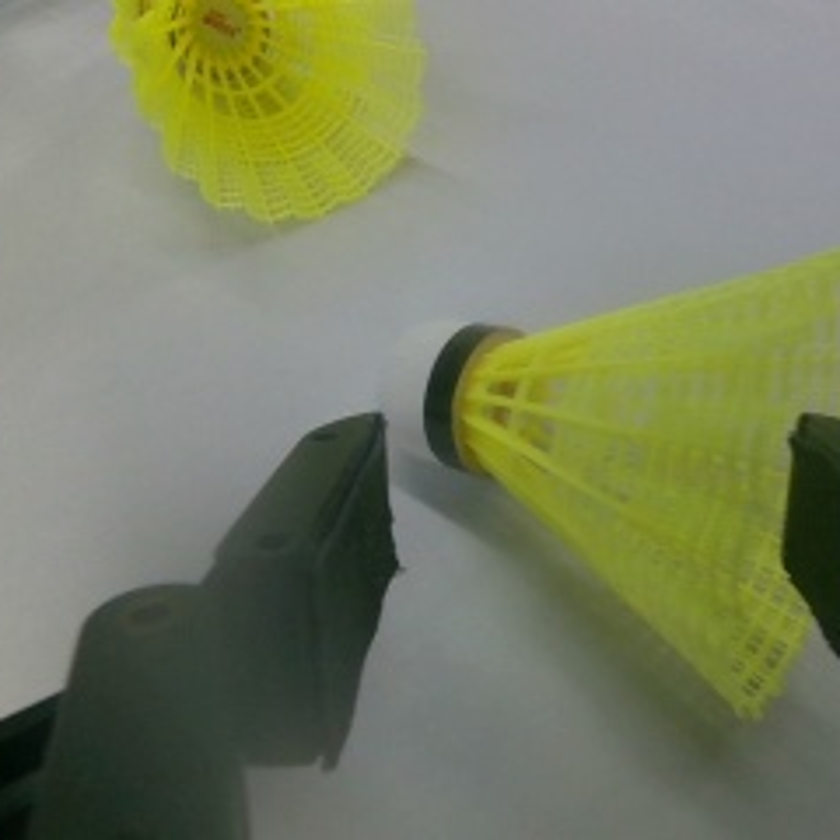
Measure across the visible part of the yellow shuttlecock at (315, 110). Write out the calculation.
Physical size ≈ 6.4 cm
Edge pixels: (141, 110), (418, 110)
Size in the image = 418 − 141 = 277 px
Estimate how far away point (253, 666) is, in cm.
6.9
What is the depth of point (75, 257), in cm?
18.5
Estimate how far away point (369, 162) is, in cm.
19.5
